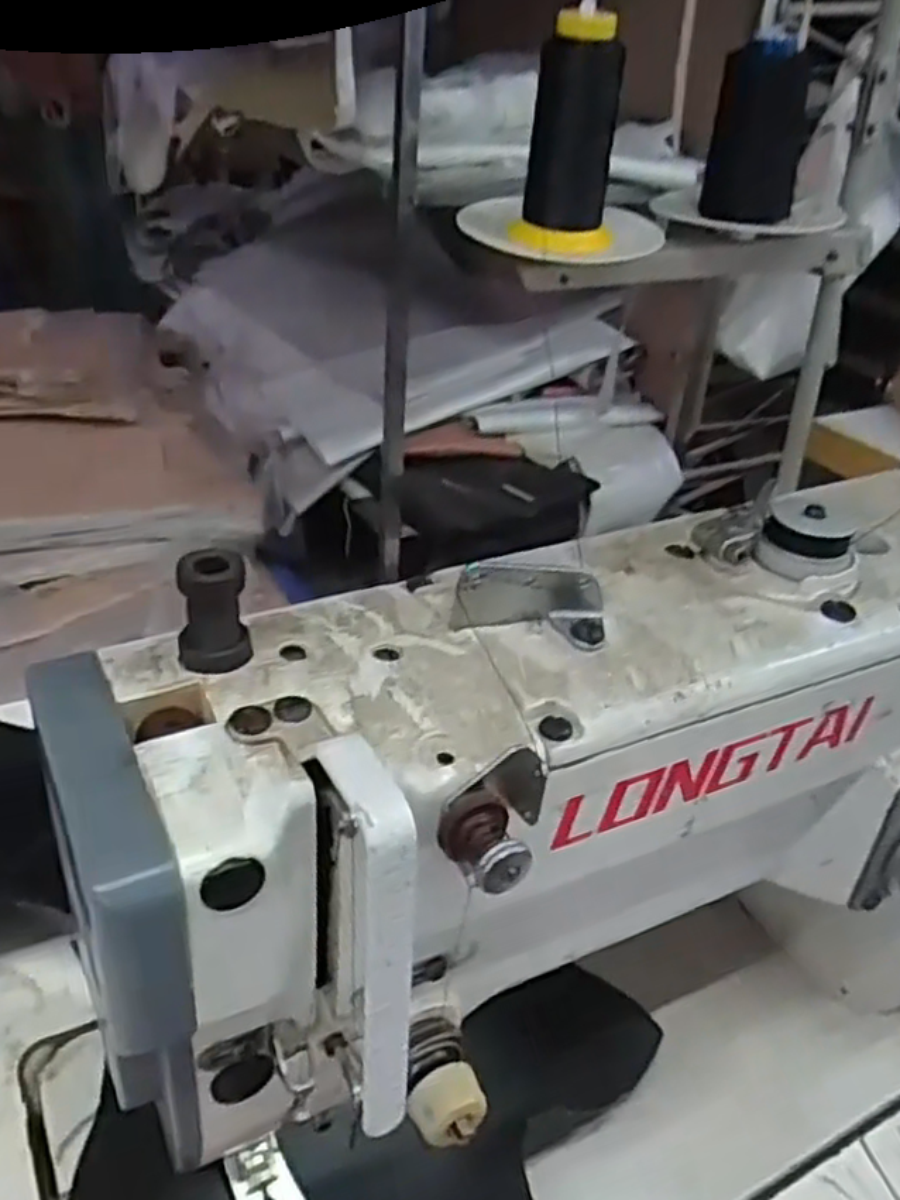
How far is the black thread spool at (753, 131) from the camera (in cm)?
59.5
